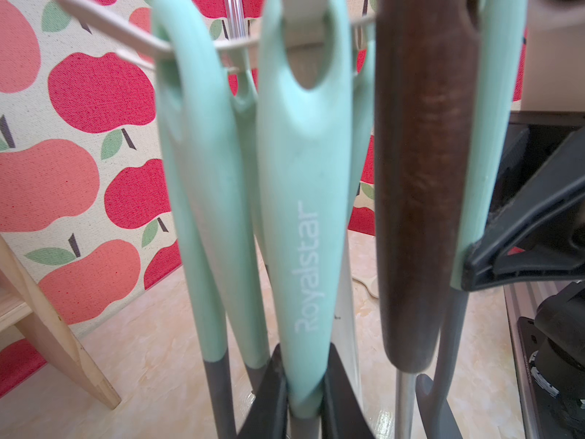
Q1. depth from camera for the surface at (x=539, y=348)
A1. 34.7 centimetres

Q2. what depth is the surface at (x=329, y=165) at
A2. 4.9 centimetres

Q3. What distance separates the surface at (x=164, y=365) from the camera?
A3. 43.3 centimetres

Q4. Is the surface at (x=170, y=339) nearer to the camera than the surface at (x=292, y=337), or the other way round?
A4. The surface at (x=292, y=337)

